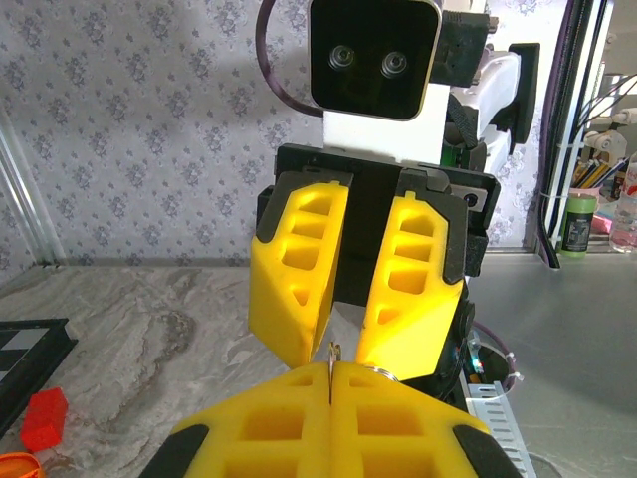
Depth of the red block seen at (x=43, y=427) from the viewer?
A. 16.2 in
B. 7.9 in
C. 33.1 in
A
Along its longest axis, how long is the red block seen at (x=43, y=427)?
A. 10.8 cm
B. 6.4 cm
B
